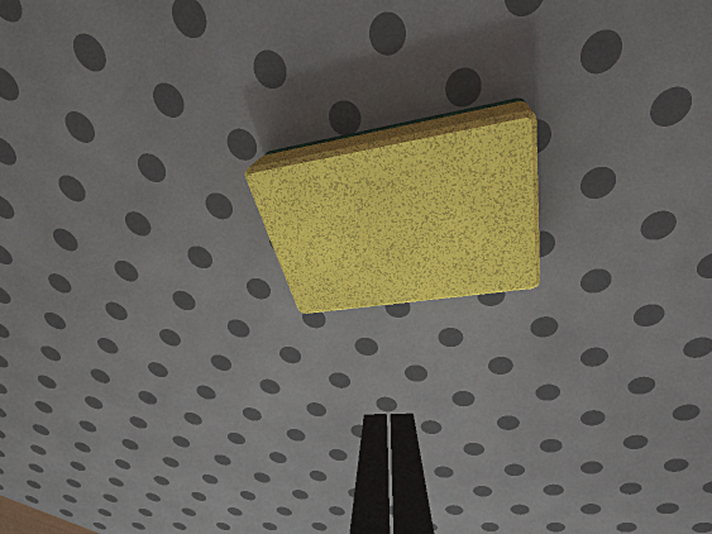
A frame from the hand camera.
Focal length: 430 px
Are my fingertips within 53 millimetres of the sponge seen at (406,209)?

no

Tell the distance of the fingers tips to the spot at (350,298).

around 91 millimetres

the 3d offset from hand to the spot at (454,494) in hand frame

right by 56 millimetres / down by 196 millimetres / forward by 121 millimetres

